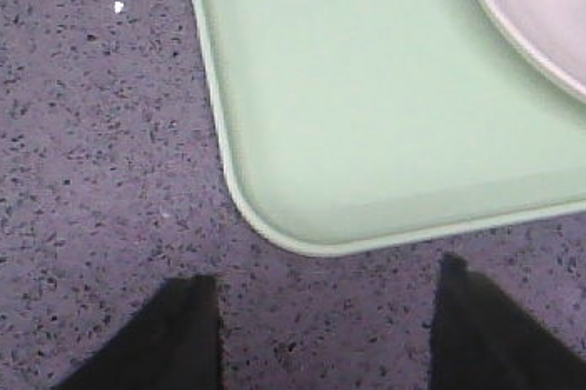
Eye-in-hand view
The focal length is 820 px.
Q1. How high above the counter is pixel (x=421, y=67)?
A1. 0cm.

